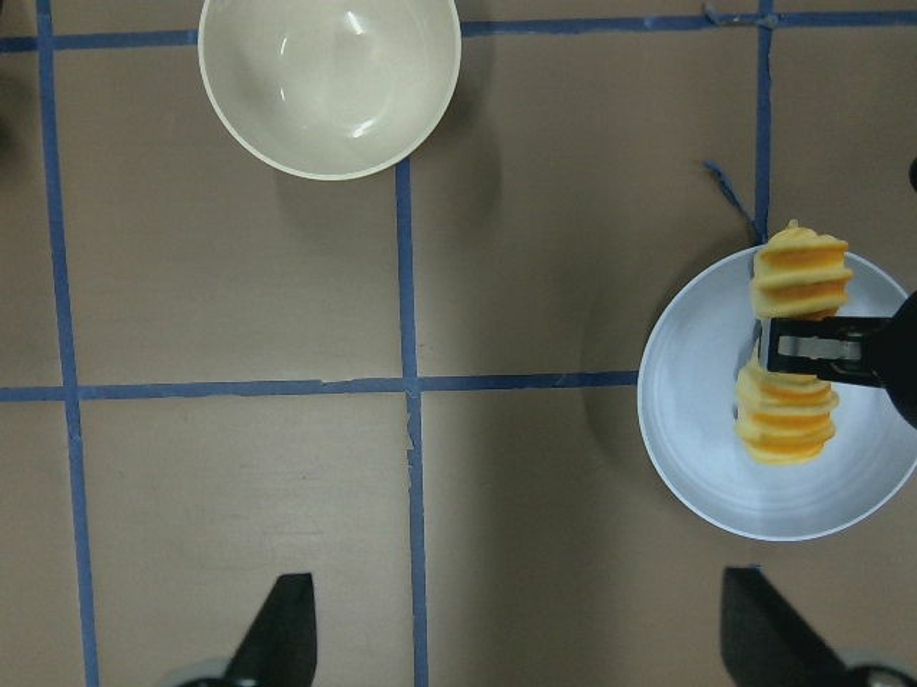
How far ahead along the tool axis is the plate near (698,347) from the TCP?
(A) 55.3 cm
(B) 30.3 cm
B
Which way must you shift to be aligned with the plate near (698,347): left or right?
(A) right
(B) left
A
